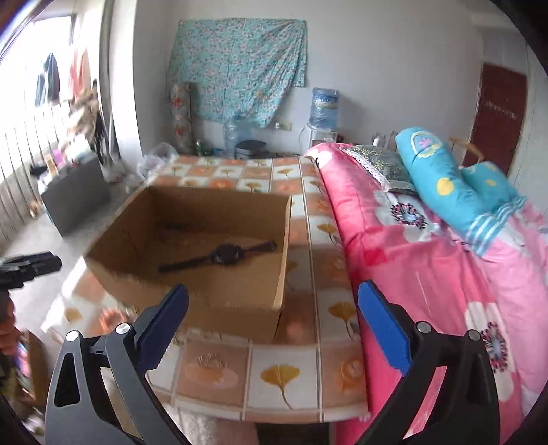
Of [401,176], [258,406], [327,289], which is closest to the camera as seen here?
[258,406]

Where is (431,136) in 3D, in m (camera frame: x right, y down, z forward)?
(0.515, -0.289, 0.489)

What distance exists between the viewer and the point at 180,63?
1446 mm

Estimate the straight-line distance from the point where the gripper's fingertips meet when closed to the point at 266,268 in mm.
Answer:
231

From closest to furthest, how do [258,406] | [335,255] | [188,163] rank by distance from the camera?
[258,406] → [335,255] → [188,163]

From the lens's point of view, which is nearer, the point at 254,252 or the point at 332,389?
the point at 332,389

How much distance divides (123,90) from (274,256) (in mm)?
1847

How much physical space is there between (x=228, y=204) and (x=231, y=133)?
1691mm

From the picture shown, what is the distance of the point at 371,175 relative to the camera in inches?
22.61

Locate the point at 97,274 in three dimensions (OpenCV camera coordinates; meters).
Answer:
(-0.261, 0.072, 0.229)

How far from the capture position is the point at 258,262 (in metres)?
0.37

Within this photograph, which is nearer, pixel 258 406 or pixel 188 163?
pixel 258 406

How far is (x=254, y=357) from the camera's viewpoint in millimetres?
238

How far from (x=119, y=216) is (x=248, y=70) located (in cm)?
188.1

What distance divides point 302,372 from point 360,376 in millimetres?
78

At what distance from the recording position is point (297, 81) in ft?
5.20

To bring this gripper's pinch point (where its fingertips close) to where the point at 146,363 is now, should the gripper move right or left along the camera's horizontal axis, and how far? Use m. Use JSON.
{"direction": "left", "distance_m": 0.049}

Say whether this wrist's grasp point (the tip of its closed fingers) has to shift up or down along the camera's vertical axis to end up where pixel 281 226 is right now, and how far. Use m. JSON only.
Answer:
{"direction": "up", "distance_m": 0.037}

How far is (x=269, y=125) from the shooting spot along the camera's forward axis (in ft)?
6.16

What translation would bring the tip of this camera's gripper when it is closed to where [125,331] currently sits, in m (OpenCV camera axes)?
(-0.059, 0.005, -0.068)

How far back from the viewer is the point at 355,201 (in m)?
0.47

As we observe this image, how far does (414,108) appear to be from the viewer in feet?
5.10

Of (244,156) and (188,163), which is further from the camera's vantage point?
(244,156)

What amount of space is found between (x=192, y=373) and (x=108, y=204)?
1655mm

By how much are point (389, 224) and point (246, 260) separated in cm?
30.5

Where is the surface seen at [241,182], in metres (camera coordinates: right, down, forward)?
(-0.086, -0.127, 0.600)

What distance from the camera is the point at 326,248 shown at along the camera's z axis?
382 millimetres
